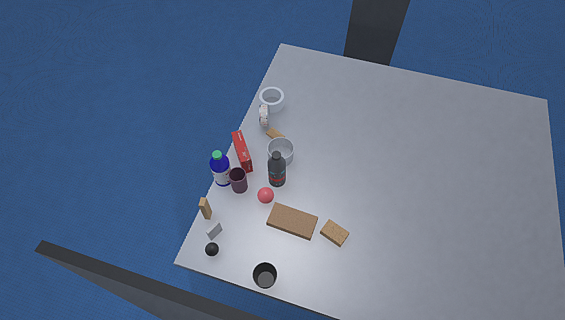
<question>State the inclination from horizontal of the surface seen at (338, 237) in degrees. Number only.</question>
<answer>0</answer>
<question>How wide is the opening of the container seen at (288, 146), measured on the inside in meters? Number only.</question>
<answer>0.090</answer>
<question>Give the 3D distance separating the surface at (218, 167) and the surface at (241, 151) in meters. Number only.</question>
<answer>0.117</answer>
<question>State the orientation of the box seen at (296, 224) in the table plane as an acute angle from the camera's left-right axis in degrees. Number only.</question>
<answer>21</answer>
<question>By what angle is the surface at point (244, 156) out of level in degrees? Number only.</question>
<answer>0</answer>
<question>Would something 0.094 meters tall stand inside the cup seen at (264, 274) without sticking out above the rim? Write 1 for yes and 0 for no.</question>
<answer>0</answer>
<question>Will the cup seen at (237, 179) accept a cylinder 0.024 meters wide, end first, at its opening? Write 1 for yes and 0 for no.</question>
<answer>1</answer>
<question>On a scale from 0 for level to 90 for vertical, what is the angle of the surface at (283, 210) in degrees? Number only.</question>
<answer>0</answer>
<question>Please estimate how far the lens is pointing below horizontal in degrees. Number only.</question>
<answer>57</answer>
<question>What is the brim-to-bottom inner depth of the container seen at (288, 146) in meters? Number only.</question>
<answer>0.051</answer>
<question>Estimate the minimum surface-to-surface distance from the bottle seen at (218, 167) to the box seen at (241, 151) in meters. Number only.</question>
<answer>0.038</answer>
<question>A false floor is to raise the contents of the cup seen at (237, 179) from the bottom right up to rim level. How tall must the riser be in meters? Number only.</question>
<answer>0.083</answer>
